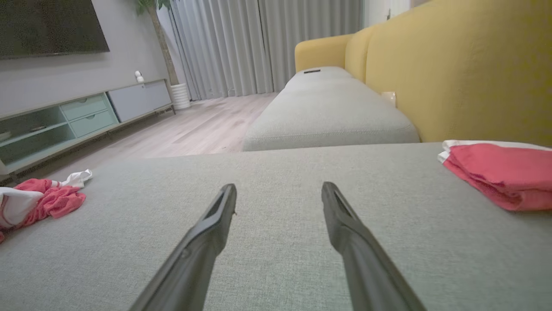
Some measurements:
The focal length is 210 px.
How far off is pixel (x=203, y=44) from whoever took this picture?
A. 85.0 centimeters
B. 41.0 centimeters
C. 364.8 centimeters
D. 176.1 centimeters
C
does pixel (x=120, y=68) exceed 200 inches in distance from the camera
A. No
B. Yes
A
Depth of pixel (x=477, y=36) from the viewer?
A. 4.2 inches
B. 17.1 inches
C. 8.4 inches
B
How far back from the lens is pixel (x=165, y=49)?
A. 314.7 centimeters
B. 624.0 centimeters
A
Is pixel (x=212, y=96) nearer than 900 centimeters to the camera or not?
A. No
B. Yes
B
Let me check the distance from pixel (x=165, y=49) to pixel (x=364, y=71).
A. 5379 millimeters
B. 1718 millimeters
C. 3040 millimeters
C
